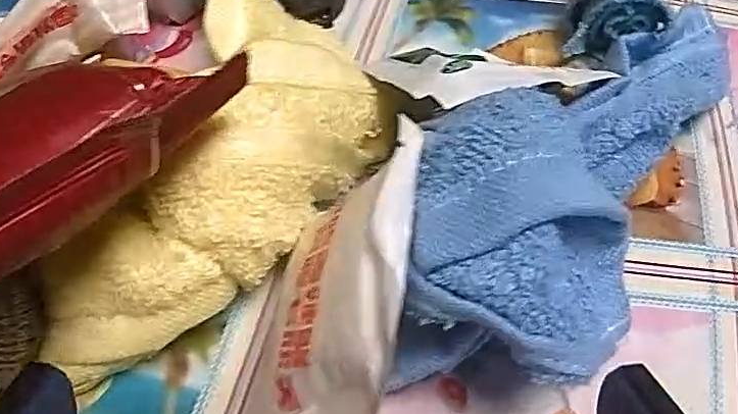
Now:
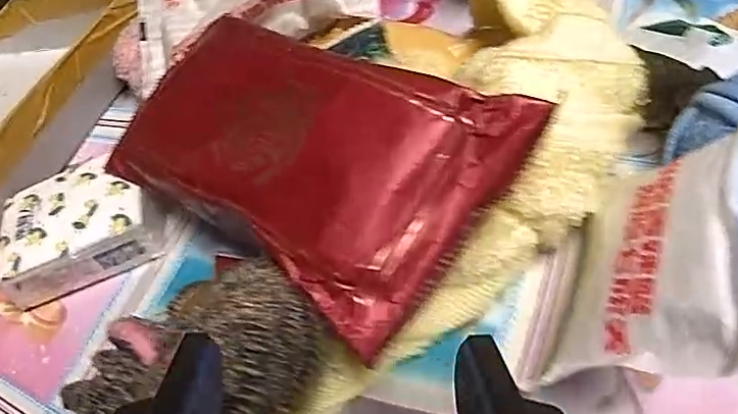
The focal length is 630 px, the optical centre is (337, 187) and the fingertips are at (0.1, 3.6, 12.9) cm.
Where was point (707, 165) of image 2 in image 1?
[365, 198]
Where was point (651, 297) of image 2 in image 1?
[309, 348]
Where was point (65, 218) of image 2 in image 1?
out of view
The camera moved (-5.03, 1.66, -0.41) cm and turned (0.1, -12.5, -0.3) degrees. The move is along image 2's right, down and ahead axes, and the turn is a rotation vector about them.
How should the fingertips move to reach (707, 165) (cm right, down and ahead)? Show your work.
Match in image 1: (365, 198)
Lens distortion: too large to triangulate
Depth by eye ≈ 13.2 cm
Right of the camera ≈ 8.9 cm
Down from the camera ≈ -0.5 cm
From the fingertips = (right, down, depth) − fingertips = (8.9, -0.5, 13.2) − (0.1, 3.6, 12.9) = (8.8, -4.1, 0.3) cm
Is that point where the fingertips would close? no
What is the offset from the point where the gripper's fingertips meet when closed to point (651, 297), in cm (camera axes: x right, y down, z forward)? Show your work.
Match in image 1: (309, 348)
Lens distortion: too large to triangulate
Depth by eye ≈ 12.5 cm
Right of the camera ≈ 6.9 cm
Down from the camera ≈ 2.4 cm
From the fingertips = (right, down, depth) − fingertips = (6.9, 2.4, 12.5) − (0.1, 3.6, 12.9) = (6.8, -1.2, -0.4) cm
Is that point where the fingertips would close? no
